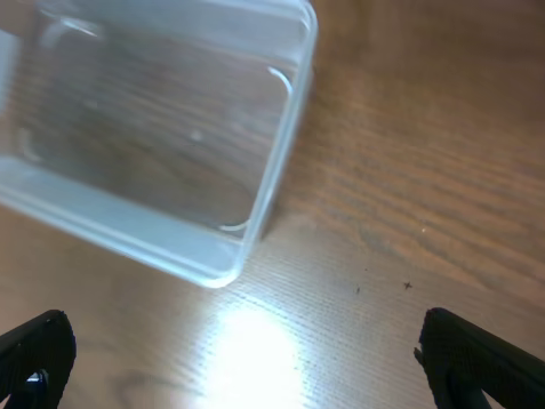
remaining end effector advance to the container at (104, 110)? Roughly is fine.
=> 30 cm
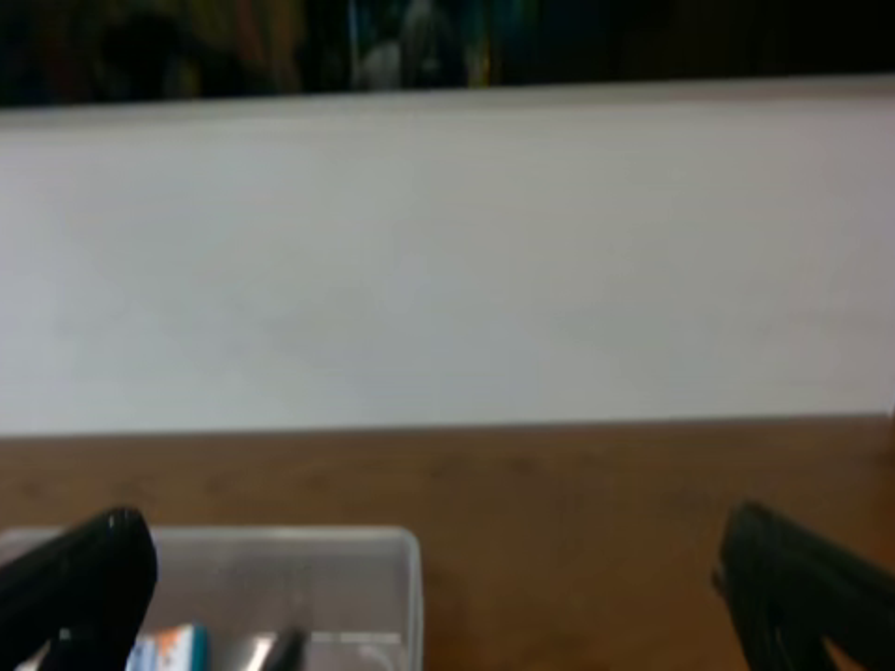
remaining end effector advance to the container at (254, 580)? Roughly is fine.
=> 25 cm
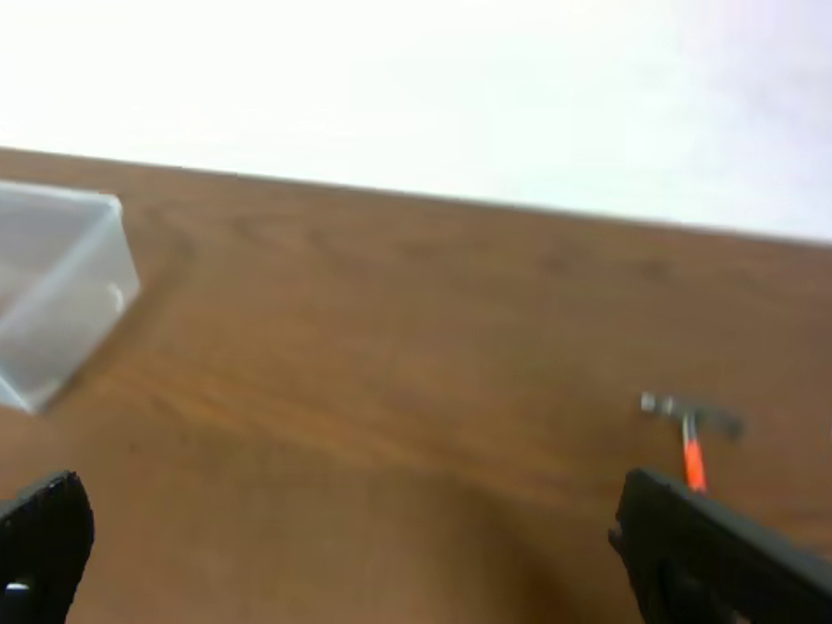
remaining end effector advance to the hammer at (697, 415)? Roughly is fine.
=> 27 cm
